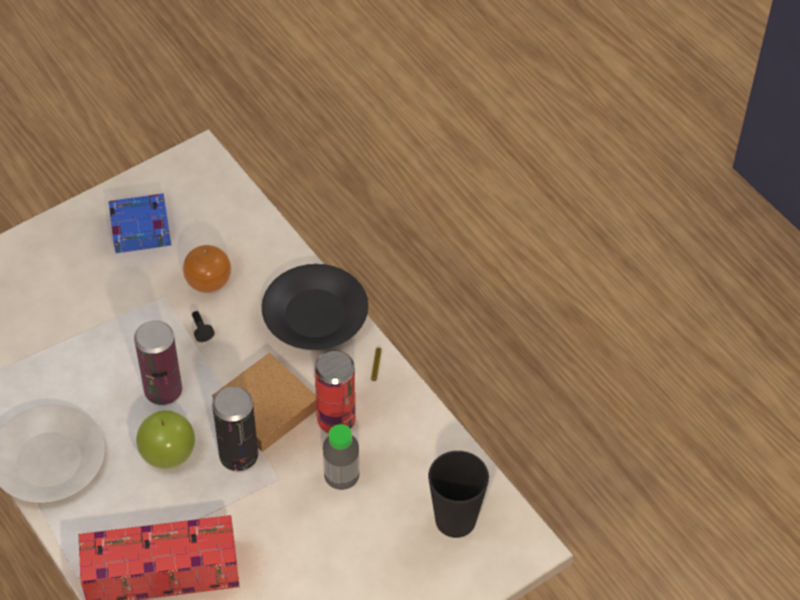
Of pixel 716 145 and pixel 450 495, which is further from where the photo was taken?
pixel 716 145

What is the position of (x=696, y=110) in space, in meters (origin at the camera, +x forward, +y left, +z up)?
(3.688, -0.604, 0.386)

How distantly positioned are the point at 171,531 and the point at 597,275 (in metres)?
1.364

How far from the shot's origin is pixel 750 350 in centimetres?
333.7

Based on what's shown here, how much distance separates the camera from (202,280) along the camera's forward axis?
8.403 feet

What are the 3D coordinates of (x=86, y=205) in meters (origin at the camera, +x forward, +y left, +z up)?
(2.700, 0.467, 0.141)

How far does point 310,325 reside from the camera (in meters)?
2.568

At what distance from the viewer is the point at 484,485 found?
7.595 feet

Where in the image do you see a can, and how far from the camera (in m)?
(335, 390), 2.372 m

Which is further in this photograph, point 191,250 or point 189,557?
point 191,250

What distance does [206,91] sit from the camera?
370.8 centimetres

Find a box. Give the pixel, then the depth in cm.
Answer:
[274, 399], 246.3 cm

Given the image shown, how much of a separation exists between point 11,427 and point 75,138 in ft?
4.231

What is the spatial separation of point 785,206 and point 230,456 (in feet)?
4.988

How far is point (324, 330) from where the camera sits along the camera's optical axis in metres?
2.563

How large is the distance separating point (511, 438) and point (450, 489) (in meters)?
0.852

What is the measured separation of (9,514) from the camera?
3120 millimetres

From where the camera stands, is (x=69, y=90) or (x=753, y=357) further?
(x=69, y=90)

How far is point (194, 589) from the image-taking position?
7.584ft
